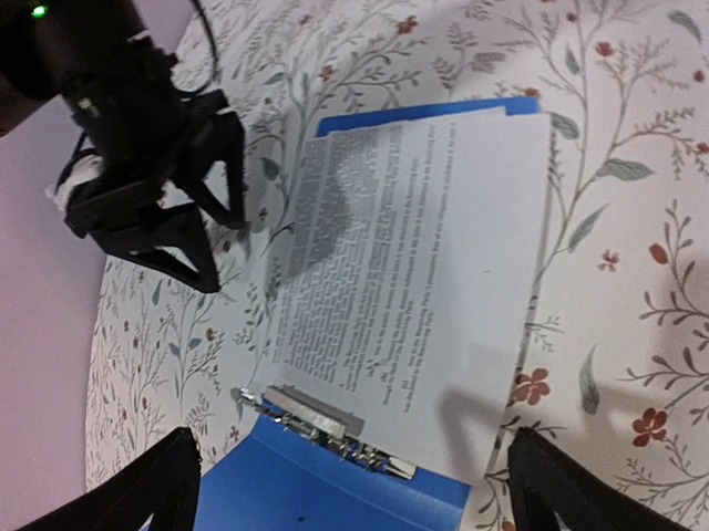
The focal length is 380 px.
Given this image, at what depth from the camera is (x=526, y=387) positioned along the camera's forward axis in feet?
0.53

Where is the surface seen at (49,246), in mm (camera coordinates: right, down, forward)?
(-445, -20, 434)

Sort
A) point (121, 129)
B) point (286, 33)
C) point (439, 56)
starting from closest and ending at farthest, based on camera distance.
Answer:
point (121, 129), point (439, 56), point (286, 33)

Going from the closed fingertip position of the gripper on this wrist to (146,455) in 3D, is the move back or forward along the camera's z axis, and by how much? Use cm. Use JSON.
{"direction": "back", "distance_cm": 1.9}

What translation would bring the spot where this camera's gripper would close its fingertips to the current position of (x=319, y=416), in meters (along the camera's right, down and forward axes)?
(-0.020, 0.041, 0.120)

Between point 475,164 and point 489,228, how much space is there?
0.120ft

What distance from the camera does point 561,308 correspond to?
15.9 centimetres

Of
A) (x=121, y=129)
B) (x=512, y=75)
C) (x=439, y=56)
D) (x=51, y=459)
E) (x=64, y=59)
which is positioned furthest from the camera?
(x=51, y=459)

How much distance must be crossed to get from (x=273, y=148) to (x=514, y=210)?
203mm

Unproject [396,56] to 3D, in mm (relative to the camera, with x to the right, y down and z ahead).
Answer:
(31, -144, 240)

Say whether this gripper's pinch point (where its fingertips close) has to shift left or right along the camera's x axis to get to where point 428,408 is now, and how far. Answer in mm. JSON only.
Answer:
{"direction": "right", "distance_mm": 39}

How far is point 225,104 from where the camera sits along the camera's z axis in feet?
0.70

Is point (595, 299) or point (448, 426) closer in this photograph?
point (595, 299)

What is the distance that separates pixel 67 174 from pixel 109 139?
6.5 centimetres

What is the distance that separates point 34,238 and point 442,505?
0.59 metres

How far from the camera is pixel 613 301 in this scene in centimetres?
14.4

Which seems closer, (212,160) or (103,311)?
(212,160)

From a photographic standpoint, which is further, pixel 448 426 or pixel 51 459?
pixel 51 459

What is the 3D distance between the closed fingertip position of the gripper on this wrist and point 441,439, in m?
0.10

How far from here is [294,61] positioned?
307 millimetres

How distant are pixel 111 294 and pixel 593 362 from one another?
0.56 meters

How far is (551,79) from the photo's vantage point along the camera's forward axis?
17.5 centimetres

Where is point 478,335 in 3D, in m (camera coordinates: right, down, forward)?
(0.062, 0.037, 0.176)

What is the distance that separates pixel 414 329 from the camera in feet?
0.64

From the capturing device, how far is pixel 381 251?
21.9cm

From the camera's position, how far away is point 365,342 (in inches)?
8.36

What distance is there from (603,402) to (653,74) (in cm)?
17.0
